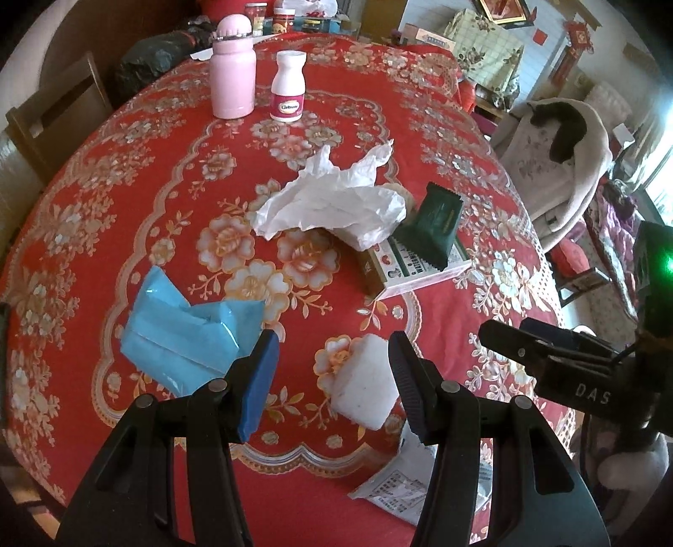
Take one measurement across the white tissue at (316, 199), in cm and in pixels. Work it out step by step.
Physical span ≈ 11.1 cm
Edges: (264, 203), (399, 194)
Span in the image = √((399 − 264)² + (203 − 194)²) = 135 px
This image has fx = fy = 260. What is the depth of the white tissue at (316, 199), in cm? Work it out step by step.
Depth = focal length × physical span / span in the image = 260 × 11.1 / 135 = 21.4 cm
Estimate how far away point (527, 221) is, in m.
0.34
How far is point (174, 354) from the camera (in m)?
0.15
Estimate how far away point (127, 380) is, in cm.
14.5
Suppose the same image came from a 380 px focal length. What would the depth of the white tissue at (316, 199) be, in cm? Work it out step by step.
Depth = focal length × physical span / span in the image = 380 × 11.1 / 135 = 31.2 cm
